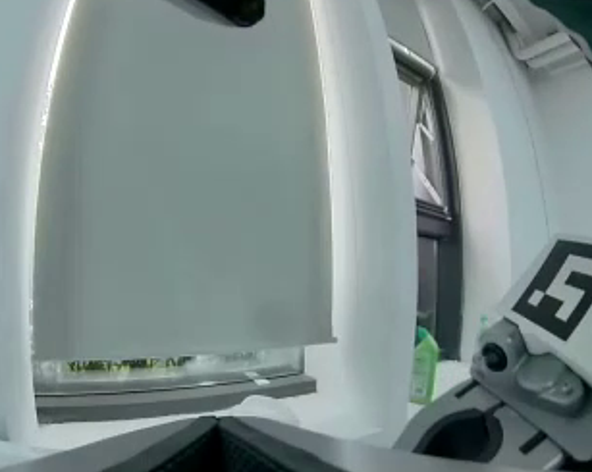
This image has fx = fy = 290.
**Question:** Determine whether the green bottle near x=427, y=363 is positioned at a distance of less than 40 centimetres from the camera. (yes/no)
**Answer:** No

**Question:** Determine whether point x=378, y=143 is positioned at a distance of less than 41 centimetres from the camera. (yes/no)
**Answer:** No

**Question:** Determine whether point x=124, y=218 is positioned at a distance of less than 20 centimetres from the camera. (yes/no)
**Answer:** No

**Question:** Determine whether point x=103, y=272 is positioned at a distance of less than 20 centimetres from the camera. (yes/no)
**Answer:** No

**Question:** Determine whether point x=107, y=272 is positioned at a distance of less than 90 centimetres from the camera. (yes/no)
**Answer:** Yes

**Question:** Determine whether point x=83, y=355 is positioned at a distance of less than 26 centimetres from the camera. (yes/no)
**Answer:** No

